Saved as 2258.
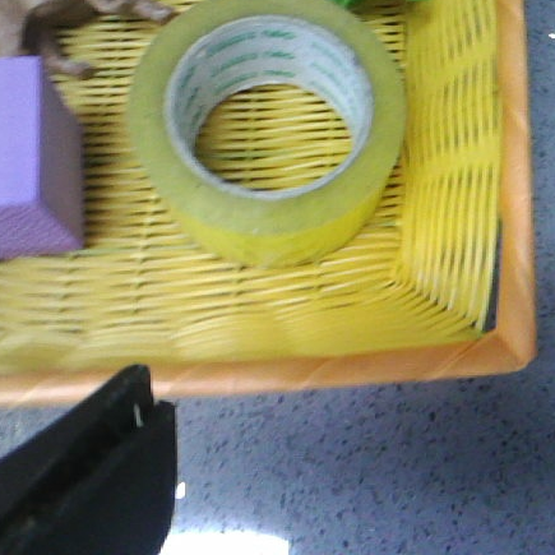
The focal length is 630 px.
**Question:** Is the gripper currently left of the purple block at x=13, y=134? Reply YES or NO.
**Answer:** NO.

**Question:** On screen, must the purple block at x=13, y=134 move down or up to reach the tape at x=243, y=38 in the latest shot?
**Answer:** Up.

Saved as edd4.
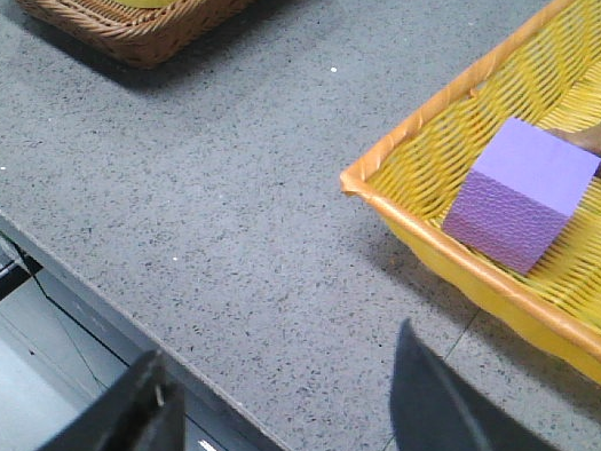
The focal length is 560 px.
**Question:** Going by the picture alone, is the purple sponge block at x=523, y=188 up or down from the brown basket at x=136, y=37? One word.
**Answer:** Down.

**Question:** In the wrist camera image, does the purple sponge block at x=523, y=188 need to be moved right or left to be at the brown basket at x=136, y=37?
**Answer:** Left.

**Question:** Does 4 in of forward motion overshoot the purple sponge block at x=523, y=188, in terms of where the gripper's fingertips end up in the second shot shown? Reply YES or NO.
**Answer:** NO.

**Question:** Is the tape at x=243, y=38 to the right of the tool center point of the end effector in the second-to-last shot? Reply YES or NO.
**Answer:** NO.

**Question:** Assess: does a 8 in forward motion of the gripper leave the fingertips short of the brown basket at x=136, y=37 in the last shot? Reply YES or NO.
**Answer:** YES.

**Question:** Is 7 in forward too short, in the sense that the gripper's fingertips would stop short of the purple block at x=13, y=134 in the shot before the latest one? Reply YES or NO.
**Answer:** NO.

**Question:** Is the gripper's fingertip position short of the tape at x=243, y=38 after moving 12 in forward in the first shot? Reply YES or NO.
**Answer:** NO.

